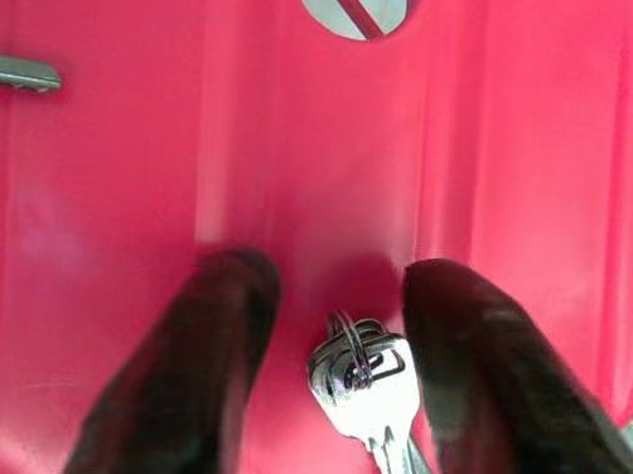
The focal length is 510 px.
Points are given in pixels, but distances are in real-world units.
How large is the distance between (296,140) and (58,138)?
0.044 m

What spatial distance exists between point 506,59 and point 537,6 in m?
0.015

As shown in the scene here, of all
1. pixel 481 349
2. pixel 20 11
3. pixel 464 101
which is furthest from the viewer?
pixel 464 101

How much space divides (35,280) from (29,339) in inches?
0.43

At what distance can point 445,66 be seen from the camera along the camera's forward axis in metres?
0.111

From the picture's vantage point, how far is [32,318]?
3.59 inches

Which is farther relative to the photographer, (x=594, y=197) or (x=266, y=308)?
(x=594, y=197)

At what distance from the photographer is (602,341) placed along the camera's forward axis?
0.408ft

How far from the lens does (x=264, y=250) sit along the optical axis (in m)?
0.100

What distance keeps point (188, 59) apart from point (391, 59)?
4.2cm

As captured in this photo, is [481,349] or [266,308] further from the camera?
[266,308]

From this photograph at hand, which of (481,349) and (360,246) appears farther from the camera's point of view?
(360,246)

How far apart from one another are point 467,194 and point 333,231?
0.105 feet

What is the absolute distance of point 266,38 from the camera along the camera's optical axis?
0.100 m

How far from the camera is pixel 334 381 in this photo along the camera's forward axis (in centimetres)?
9.7

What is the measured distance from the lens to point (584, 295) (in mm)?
122

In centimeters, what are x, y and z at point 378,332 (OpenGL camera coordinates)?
(1.3, -2.0, -10.4)

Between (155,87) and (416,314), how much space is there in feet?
0.212

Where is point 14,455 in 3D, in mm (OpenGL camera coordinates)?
(-56, -40, -91)

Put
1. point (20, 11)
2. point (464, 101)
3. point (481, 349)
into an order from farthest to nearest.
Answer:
1. point (464, 101)
2. point (20, 11)
3. point (481, 349)

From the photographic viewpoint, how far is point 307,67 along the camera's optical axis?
0.102 meters

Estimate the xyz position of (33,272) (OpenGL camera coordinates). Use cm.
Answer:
(-5.2, -0.7, -9.1)

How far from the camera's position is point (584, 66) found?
0.396 ft
